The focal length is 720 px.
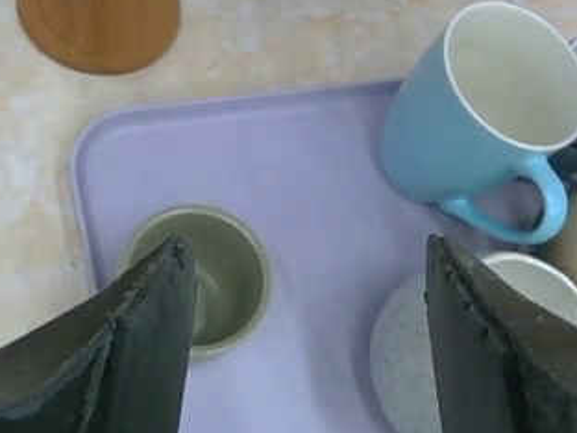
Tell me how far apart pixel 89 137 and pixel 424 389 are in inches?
8.10

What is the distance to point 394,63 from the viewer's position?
0.457m

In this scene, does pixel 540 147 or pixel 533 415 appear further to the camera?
pixel 540 147

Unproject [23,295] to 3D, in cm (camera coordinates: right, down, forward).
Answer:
(-12.3, 3.6, 34.2)

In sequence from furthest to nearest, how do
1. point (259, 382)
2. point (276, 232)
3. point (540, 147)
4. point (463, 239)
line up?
point (463, 239)
point (276, 232)
point (259, 382)
point (540, 147)

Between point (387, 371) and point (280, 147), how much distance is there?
0.139 meters

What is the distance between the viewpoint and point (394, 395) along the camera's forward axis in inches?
13.32

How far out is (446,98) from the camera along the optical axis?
0.332m

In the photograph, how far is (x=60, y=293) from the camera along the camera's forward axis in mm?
347

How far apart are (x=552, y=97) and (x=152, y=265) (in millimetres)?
299

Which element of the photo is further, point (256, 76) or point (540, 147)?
point (256, 76)

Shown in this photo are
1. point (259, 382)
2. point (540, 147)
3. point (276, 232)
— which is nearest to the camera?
point (540, 147)

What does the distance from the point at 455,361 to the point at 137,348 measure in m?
0.051

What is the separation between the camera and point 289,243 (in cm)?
38.9

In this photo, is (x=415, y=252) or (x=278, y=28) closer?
(x=415, y=252)

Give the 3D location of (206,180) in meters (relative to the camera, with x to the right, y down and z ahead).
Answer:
(-0.044, -0.020, 0.387)

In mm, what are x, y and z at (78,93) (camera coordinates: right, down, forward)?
(-112, -66, 385)

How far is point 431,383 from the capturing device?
1.060 ft

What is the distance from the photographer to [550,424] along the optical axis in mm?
73

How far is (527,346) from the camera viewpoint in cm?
9.0

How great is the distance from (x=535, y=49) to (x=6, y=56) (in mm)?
280

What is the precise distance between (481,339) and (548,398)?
0.026 meters

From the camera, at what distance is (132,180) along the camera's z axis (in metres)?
0.374
